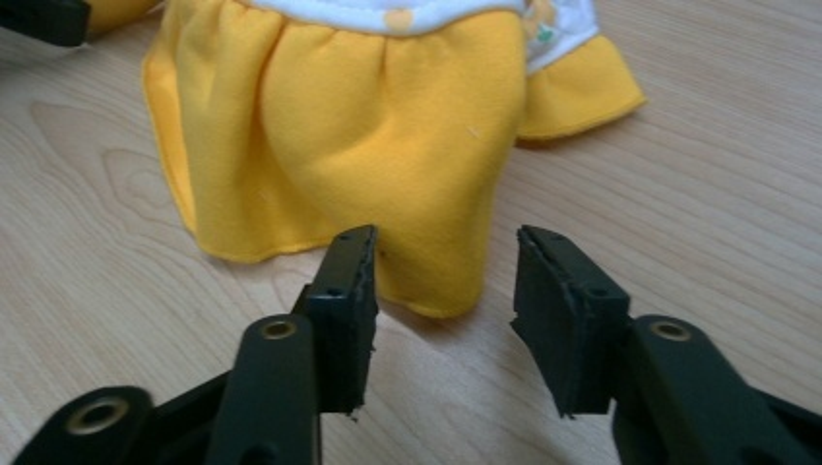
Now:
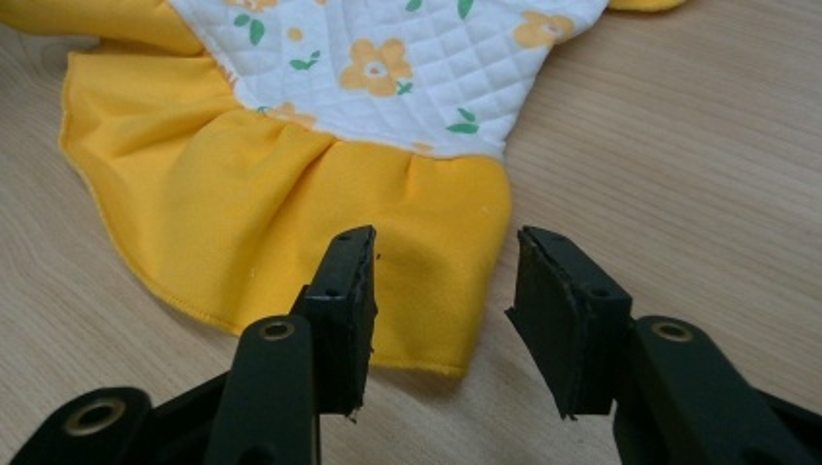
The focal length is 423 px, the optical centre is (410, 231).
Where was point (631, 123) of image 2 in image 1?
[625, 176]
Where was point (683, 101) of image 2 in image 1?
[690, 149]
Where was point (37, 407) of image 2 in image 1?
out of view
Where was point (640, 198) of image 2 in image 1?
[629, 277]
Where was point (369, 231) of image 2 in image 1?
on the gripper
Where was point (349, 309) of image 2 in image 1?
on the gripper
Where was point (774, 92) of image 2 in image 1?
[802, 138]
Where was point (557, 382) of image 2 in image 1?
on the gripper
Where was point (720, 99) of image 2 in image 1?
[734, 147]
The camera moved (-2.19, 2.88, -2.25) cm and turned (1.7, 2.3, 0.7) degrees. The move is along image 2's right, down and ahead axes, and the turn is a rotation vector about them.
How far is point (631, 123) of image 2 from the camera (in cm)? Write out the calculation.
In image 1: (625, 176)
Lens distortion: small
With the camera's turn undone = (625, 176) rotated by (-1.7, -2.3, -0.7) degrees = (603, 187)
Disparity in y = 187 - 123 = 64 px
Pixels from centre = 187 - 231 = -44 px
Depth = (focal length * move down - pixels from centre * move ahead) / disparity = (423 * 2.88 - (-44) * (-2.25)) / 64 = (1218.24 - 99) / 64 = 1119.24 / 64 = 17.5 cm
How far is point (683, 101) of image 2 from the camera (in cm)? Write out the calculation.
In image 1: (690, 149)
Lens distortion: small
With the camera's turn undone = (690, 149) rotated by (-1.7, -2.3, -0.7) degrees = (664, 161)
Disparity in y = 161 - 101 = 60 px
Pixels from centre = 161 - 231 = -70 px
Depth = (focal length * move down - pixels from centre * move ahead) / disparity = (423 * 2.88 - (-70) * (-2.25)) / 60 = (1218.24 - 157.5) / 60 = 1060.74 / 60 = 17.7 cm
